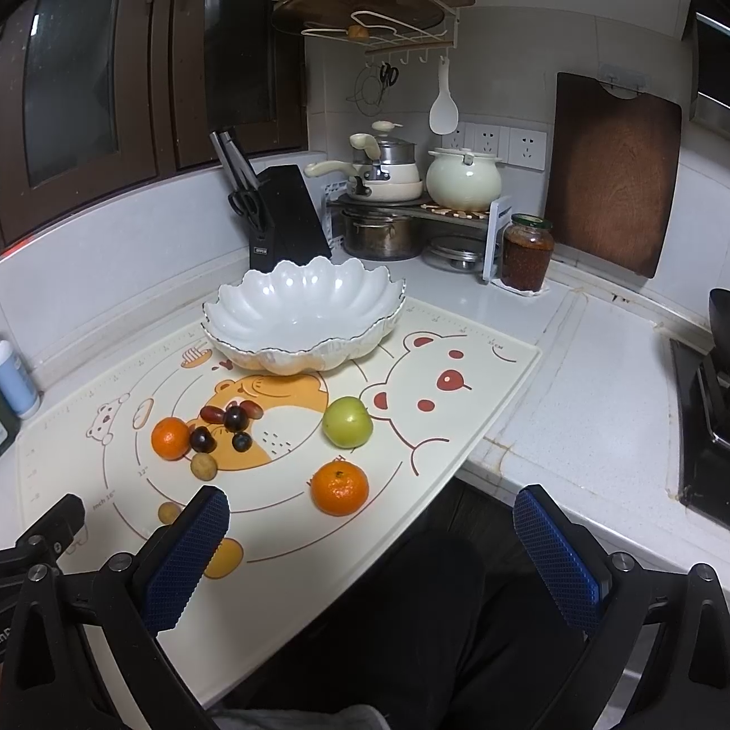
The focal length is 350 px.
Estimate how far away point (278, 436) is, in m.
0.351
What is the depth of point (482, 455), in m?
0.326
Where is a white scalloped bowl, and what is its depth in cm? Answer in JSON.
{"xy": [316, 315], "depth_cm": 53.6}
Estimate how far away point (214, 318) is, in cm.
44.4
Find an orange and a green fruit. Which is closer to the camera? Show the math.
Orange: at (338, 487), depth ≈ 26.4 cm
Green fruit: at (348, 427), depth ≈ 31.2 cm
Depths: 26.4 < 31.2
Closer to the camera: orange
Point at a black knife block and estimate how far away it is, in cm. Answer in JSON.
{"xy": [292, 237], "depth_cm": 62.1}
